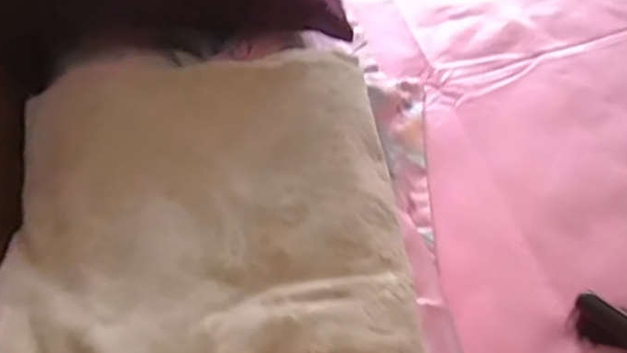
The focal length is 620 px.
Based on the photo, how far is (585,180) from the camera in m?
0.765

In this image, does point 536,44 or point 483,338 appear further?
point 536,44

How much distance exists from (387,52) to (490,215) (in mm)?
325

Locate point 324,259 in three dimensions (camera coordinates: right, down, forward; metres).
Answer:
(0.015, 0.085, 0.653)

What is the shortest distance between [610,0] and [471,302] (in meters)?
0.559

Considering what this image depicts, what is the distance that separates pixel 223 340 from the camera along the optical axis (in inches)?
23.54

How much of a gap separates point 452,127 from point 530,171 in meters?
0.131

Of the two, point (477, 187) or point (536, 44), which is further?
point (536, 44)

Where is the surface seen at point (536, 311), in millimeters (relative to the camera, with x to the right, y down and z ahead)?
(257, 156, 680)

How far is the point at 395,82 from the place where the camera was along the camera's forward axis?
0.899m

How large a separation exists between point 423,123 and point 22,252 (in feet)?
1.583

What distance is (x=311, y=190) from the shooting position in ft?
2.283

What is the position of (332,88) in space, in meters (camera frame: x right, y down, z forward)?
(0.028, -0.103, 0.769)

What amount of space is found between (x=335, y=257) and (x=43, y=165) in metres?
0.334

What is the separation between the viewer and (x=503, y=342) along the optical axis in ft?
2.199

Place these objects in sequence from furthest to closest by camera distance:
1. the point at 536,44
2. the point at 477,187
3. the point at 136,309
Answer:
the point at 536,44 → the point at 477,187 → the point at 136,309

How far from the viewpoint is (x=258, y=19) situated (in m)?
0.885

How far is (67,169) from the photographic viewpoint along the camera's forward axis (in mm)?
751

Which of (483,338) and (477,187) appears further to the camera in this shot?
(477,187)

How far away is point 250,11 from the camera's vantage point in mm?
878

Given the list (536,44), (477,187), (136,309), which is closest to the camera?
(136,309)

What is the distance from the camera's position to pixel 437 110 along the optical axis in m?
0.878

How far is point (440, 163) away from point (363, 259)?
0.239 meters
